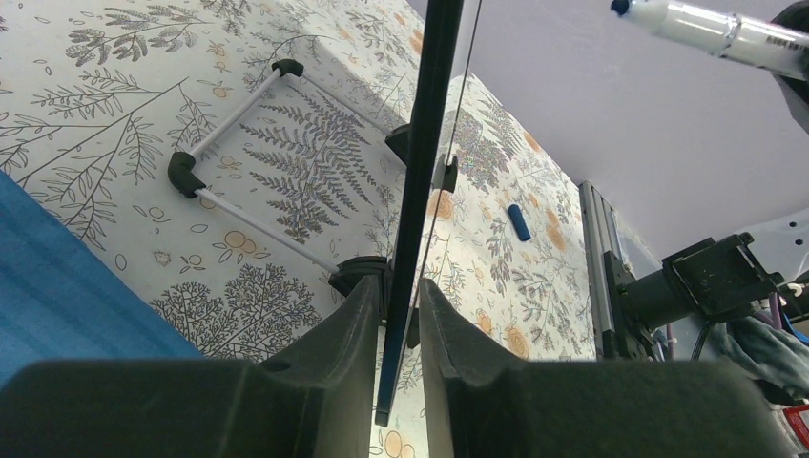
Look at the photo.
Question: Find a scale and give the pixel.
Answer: The camera can't see the scale from here.

